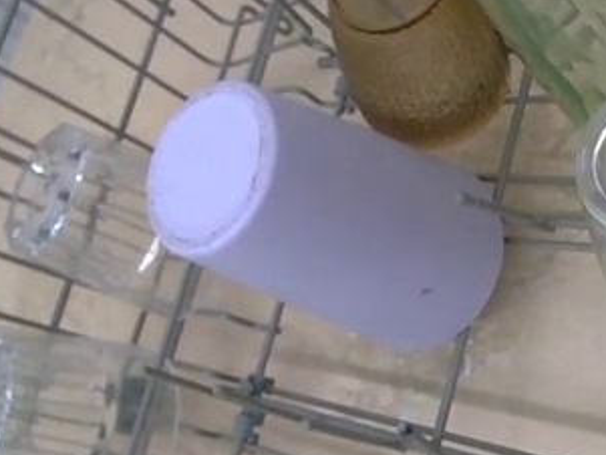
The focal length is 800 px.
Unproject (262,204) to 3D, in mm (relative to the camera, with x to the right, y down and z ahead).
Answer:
(-12, -7, 245)

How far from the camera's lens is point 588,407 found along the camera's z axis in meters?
0.320

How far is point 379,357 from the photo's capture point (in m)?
0.398

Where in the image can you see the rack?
(413, 431)

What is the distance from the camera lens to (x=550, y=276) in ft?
1.161

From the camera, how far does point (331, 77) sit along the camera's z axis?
0.493 metres

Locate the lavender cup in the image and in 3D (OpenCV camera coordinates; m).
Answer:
(333,240), at (0.011, 0.004, 0.265)

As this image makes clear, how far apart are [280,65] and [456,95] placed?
0.734 ft

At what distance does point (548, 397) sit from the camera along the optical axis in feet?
1.095

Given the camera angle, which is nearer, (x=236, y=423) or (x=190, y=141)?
(x=190, y=141)

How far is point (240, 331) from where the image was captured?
0.463 meters

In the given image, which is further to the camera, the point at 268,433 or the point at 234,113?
the point at 268,433

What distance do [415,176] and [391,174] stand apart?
14 mm

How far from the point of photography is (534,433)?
33.2cm

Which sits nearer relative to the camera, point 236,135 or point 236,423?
point 236,135

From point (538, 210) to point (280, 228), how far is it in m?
0.168

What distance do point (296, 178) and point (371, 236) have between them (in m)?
0.039

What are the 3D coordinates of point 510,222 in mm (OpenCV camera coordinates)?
(100, -2, 375)

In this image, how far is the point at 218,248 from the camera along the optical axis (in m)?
0.253

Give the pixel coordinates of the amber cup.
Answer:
(417,33)
